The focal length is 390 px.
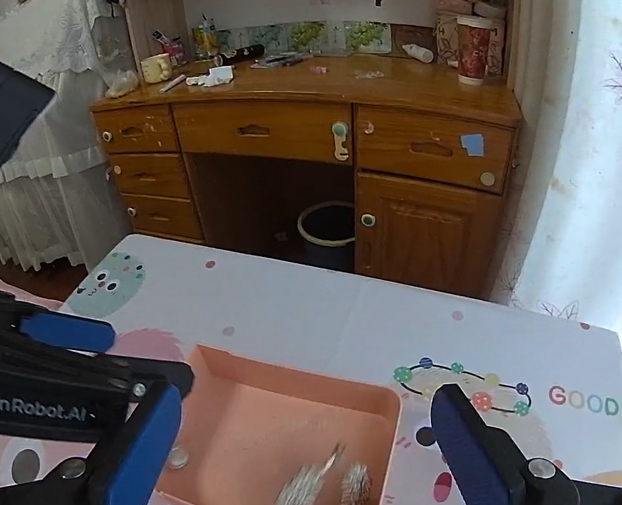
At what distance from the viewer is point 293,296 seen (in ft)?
1.372

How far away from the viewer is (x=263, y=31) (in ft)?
4.079

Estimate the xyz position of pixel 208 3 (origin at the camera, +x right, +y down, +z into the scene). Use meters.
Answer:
(-0.377, -0.953, 1.215)

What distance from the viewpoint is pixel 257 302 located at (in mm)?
414

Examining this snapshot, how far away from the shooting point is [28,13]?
3.284 feet

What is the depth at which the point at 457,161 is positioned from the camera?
2.508 feet

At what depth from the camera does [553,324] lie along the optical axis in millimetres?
355

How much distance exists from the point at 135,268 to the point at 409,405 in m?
0.379

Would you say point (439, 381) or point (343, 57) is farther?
point (343, 57)

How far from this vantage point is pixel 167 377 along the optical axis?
0.497ft

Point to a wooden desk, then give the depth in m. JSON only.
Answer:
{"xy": [309, 135], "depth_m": 0.859}

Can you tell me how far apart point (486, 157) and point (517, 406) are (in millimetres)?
580

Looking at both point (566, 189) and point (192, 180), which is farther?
point (192, 180)

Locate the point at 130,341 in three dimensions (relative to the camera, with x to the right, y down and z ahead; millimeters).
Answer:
(-196, 93, 382)

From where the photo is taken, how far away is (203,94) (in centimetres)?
88.4

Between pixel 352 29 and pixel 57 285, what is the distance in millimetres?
1538

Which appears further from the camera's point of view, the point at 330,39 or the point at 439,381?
the point at 330,39

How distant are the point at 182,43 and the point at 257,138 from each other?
2.399 feet
